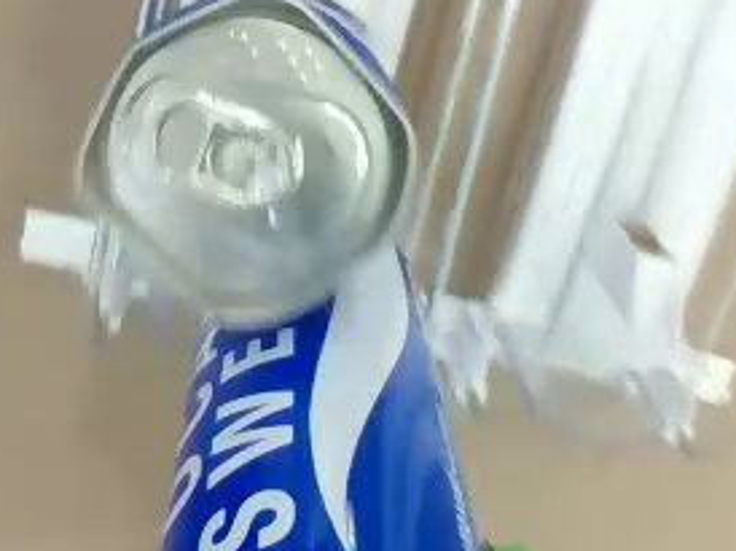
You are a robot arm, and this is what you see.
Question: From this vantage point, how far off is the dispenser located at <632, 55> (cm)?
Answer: Around 28.2 centimetres.

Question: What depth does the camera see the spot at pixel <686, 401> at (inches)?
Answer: Estimated at 11.8 inches.

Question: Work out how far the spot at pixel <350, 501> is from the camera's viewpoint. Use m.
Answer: That's 0.121 metres.

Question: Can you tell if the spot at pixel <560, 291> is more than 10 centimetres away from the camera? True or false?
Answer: true

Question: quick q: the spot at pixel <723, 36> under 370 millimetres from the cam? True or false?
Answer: true

